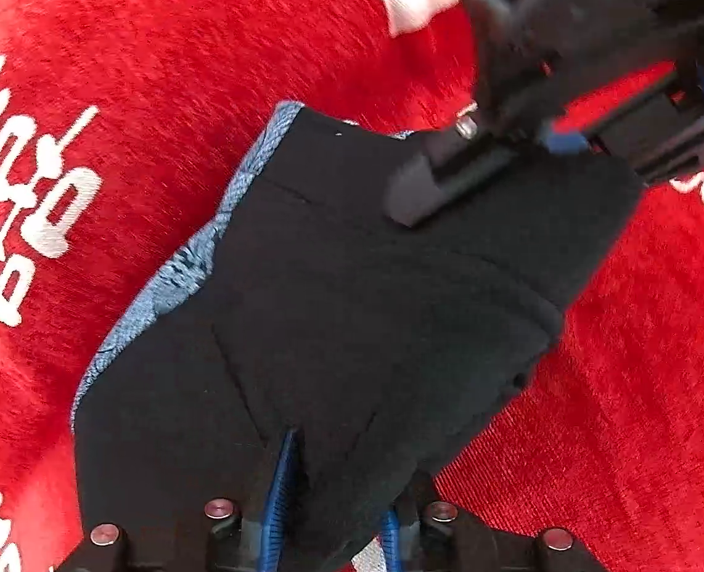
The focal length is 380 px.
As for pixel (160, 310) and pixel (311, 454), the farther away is pixel (160, 310).
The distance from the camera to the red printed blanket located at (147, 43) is 0.16 m.
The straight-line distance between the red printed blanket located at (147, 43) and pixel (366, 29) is 0.14 m.
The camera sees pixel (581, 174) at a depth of 0.10 m.
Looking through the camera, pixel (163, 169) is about 0.21 m away.
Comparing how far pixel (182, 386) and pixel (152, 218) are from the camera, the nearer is pixel (182, 386).
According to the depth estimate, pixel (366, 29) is 0.22 m from the camera.
